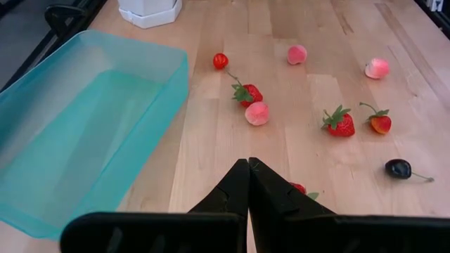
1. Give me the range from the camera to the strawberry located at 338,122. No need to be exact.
~0.29m.
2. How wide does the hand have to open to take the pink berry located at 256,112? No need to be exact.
~0.03m.
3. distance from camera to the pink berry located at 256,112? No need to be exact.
~0.30m.
